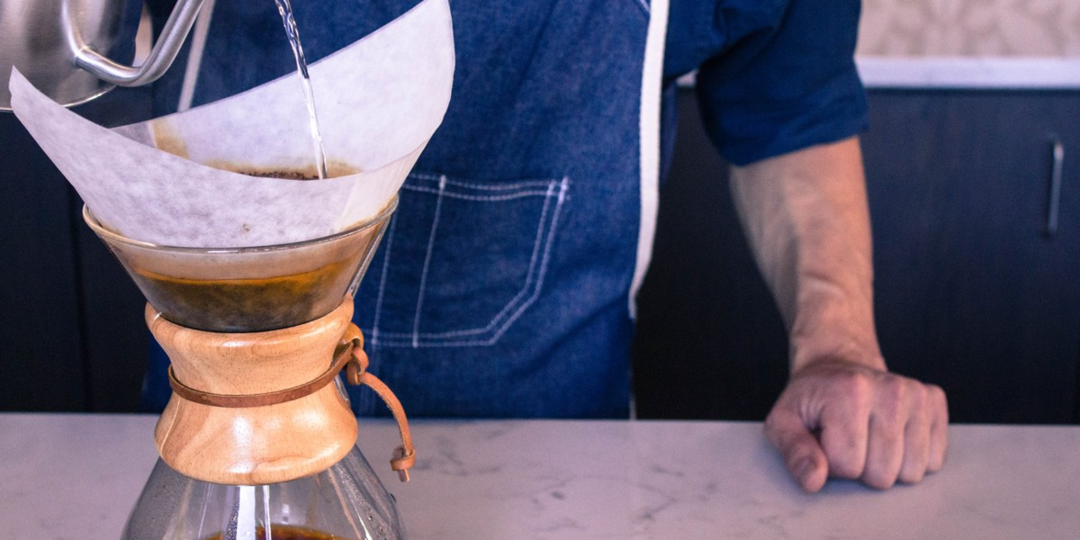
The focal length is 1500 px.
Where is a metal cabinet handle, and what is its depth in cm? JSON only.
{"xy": [1055, 188], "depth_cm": 204.8}
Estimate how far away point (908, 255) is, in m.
2.092
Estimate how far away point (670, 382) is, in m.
2.176
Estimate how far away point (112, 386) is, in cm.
208.2
